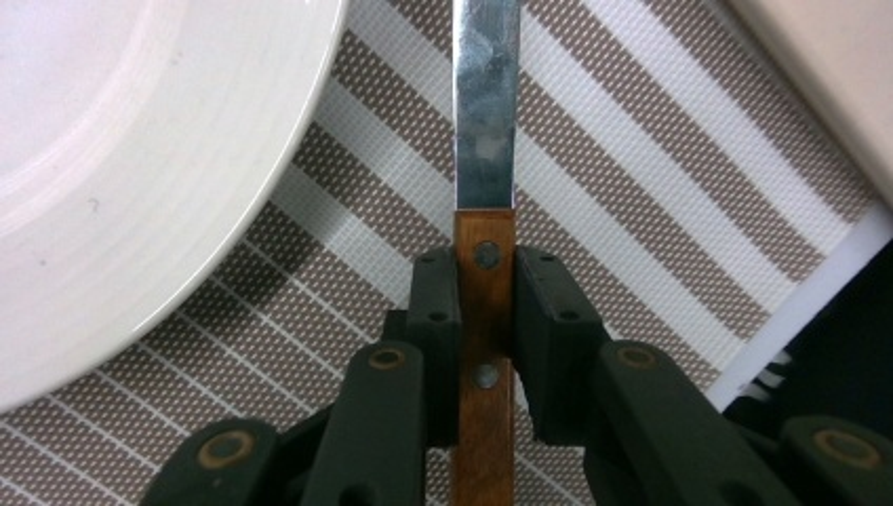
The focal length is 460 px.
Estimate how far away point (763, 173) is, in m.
0.132
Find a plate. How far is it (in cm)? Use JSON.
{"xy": [159, 89], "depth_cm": 9.6}
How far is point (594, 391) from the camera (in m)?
0.069
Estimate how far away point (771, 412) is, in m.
0.144
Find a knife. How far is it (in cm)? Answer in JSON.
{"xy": [479, 401], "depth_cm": 9.4}
